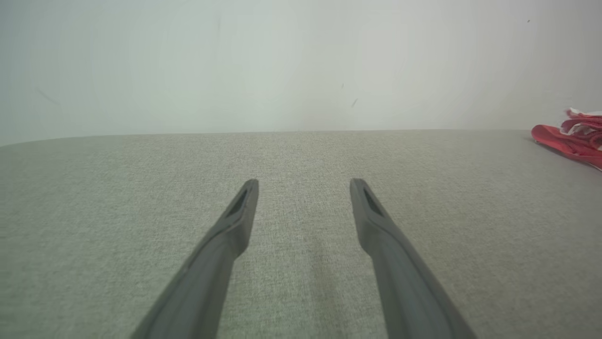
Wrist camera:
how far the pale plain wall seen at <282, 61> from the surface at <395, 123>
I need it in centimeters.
30.8 centimeters.
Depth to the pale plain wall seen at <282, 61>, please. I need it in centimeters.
43.7 centimeters.
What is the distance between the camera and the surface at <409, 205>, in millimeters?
200 millimeters.
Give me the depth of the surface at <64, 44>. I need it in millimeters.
351 millimeters.
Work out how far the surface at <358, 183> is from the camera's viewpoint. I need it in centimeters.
10.2 centimeters.
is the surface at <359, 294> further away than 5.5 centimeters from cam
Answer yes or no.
Yes.
